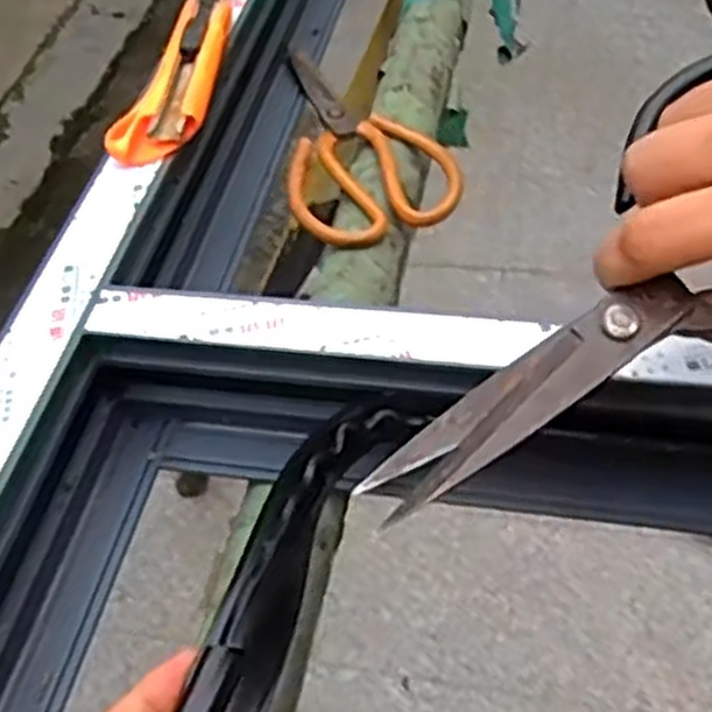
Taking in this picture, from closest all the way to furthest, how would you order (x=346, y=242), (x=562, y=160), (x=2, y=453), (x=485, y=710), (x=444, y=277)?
(x=2, y=453), (x=346, y=242), (x=485, y=710), (x=444, y=277), (x=562, y=160)

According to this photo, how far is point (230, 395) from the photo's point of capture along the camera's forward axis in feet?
1.44

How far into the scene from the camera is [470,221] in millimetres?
2001

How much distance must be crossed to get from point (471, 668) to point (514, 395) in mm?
1254

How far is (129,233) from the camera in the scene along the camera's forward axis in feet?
1.50

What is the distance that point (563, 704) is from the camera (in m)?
1.40

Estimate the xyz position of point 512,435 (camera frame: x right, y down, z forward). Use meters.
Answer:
(0.049, 0.025, 0.294)

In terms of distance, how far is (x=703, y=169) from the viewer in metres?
0.28

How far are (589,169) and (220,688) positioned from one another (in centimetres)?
202.3

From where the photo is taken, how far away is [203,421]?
46.1 centimetres

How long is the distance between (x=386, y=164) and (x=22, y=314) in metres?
0.24

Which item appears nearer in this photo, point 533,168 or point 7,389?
point 7,389

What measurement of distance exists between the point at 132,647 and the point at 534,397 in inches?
56.34

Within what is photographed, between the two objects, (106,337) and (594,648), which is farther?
(594,648)

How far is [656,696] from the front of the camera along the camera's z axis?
1392 millimetres

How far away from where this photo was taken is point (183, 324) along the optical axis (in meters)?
0.41

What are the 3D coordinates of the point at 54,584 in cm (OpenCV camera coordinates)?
(-13.1, 9.9, 41.4)

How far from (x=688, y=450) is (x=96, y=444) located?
0.866ft

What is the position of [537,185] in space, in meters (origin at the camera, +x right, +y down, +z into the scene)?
(0.419, -0.392, 2.114)

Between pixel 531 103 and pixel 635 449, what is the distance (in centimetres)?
201.3

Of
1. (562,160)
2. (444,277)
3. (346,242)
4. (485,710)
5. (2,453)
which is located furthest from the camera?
(562,160)

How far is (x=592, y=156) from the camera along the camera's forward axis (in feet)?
7.14

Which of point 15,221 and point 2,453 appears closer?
point 2,453
